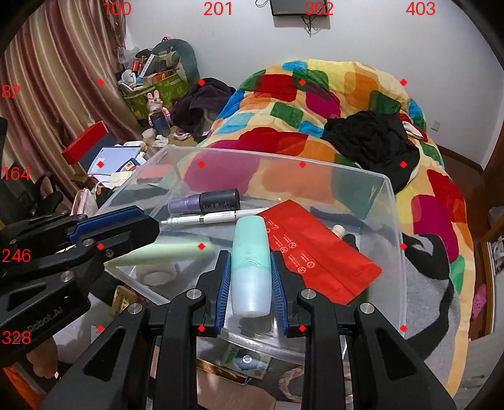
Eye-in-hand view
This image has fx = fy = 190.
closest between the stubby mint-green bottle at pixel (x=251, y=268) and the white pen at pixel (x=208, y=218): the stubby mint-green bottle
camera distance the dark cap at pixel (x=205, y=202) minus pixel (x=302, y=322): 5.9 inches
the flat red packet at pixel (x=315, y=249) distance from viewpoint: 5.4 inches
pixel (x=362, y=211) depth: 7.1 inches
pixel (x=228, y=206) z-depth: 8.4 inches
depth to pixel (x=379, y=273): 4.2 inches
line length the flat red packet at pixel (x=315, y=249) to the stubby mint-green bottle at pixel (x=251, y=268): 2.3 inches
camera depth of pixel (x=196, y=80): 58.2 inches
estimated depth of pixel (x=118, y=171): 25.7 inches
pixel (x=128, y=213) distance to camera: 4.6 inches
